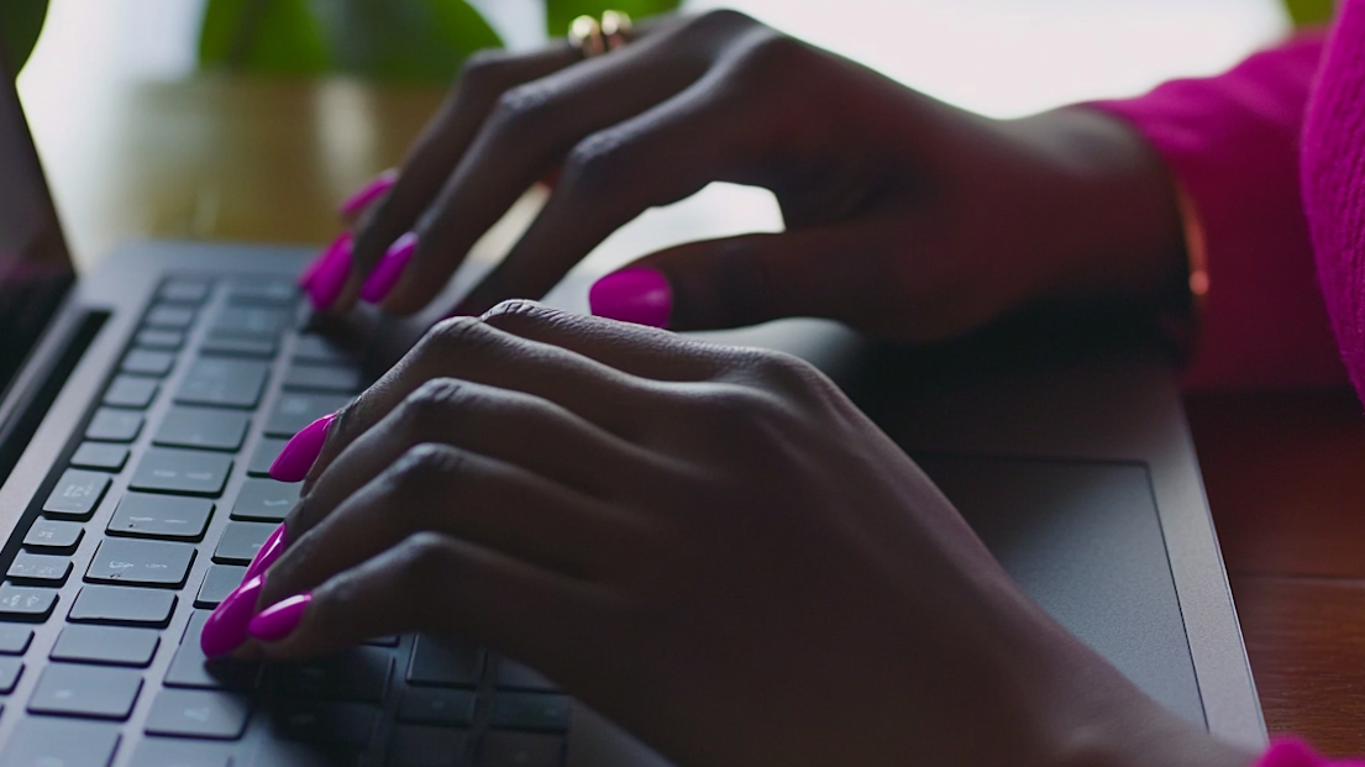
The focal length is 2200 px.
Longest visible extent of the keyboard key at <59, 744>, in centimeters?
Estimated 1.6 cm.

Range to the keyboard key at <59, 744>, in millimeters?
About 296 mm from the camera.

